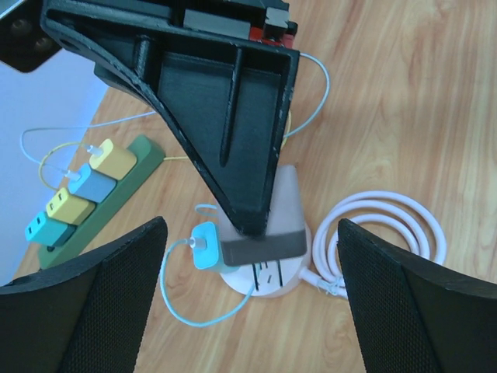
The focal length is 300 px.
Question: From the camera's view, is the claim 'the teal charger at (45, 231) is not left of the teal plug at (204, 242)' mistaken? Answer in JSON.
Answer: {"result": "yes"}

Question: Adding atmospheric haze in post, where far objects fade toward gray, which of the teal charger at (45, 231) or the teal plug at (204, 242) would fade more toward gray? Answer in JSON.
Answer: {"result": "the teal charger"}

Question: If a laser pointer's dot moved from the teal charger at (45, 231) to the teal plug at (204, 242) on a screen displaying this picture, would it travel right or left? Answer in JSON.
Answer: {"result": "right"}

